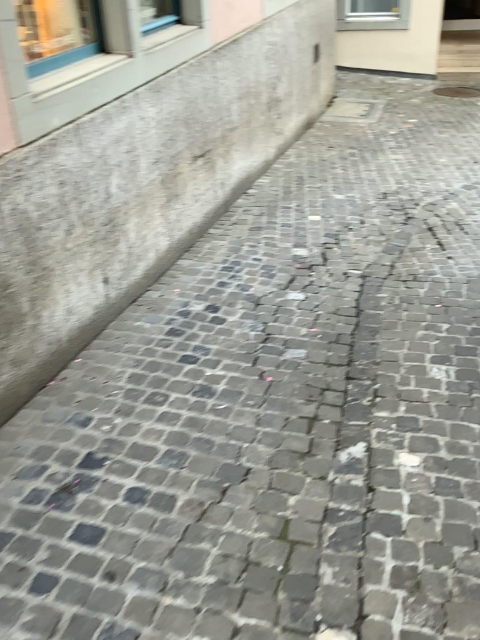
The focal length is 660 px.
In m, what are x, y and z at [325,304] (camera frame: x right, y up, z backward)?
(0.46, 0.09, -3.52)

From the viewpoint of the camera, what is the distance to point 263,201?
194 inches

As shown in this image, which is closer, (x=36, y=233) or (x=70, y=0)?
(x=36, y=233)

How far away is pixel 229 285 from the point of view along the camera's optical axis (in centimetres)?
371

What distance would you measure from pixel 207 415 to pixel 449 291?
5.68 ft

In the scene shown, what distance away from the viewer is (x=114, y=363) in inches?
116

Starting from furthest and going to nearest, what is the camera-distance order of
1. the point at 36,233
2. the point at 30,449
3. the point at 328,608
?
the point at 36,233 → the point at 30,449 → the point at 328,608

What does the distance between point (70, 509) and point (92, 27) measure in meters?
2.32

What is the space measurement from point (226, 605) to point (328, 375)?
1255 mm

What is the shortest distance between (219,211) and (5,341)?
8.06 feet

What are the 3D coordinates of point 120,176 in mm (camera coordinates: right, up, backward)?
(-592, 707, -3221)

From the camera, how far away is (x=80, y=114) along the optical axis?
2.84 metres

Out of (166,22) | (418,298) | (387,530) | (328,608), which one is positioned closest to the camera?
(328,608)

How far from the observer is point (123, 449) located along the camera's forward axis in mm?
2405

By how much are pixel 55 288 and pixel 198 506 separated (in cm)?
115

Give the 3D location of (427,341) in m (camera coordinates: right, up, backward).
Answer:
(0.89, -0.10, -3.13)

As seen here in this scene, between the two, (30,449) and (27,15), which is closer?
(30,449)

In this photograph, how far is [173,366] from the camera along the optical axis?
2.93 meters

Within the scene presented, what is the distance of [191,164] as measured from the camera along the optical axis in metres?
4.14

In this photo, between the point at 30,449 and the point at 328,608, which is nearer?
the point at 328,608

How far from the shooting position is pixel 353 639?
5.70ft

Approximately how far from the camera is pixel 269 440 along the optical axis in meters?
2.47

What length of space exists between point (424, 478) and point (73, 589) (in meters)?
1.18
